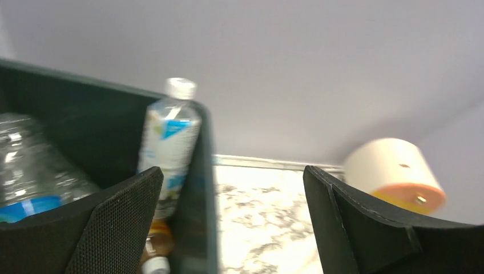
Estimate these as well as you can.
Trimming the picture from its left side, which would disappear sooner: the white cap @ (x=180, y=88) or the blue label @ (x=27, y=208)?
The blue label.
Suppose a calibration error shifted a marker from the bottle @ (x=172, y=120) to the blue label @ (x=27, y=208). In which direction is the shift, right or left?
Left.
If you push the white cap @ (x=180, y=88) sideways from its right side, as seen from the camera, does it move toward the gripper or away from the gripper?
Away from the gripper.
Which of the blue label @ (x=27, y=208) or the bottle @ (x=172, y=120) leaves more empty space between itself and the top of the image?
The blue label.
